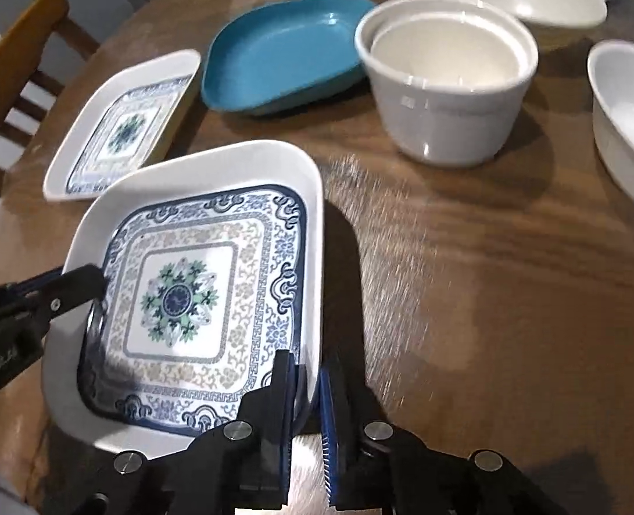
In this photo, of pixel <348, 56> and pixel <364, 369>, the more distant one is pixel <348, 56>.
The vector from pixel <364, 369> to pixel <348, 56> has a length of 20.4 centimetres.
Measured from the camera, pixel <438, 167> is 17.8 centimetres away.
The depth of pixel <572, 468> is 10.5 centimetres.
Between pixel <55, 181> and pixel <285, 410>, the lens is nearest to pixel <285, 410>.
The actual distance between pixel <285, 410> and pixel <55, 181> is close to 29.9 centimetres.
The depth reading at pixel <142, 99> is 27.5 centimetres.
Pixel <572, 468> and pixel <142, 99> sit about 39.5 centimetres from each other.
